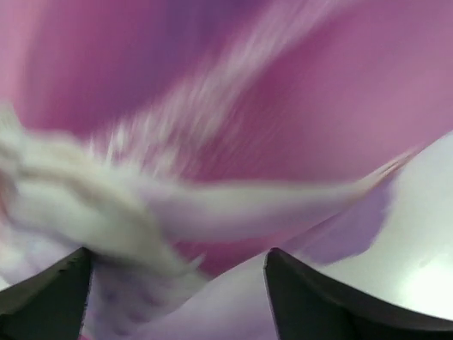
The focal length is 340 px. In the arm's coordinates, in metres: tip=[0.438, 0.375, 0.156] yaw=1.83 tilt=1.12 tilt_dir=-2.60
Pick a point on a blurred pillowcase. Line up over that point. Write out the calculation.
Blurred pillowcase: pixel (187, 149)
Where the gripper would land: (179, 256)
Offset right in the image ≈ 0.008 m
Offset up in the image ≈ 0.046 m
Image right, in the arm's axes = (cos(yaw), sin(yaw)) = (cos(1.83), sin(1.83)) = (-0.256, 0.967)
Image up, in the arm's axes = (-sin(yaw), cos(yaw)) = (-0.967, -0.256)
Move = offset right × image right + offset up × image up = 0.008 × (-0.256, 0.967) + 0.046 × (-0.967, -0.256) = (-0.047, -0.004) m
Target = tip + move = (0.438, 0.375) + (-0.047, -0.004) = (0.391, 0.371) m
Distance to move = √((-0.047)² + (-0.004)²) = 0.047 m
Lined up before the move (within 0.02 m)? 0.047 ≥ 0.02, so no
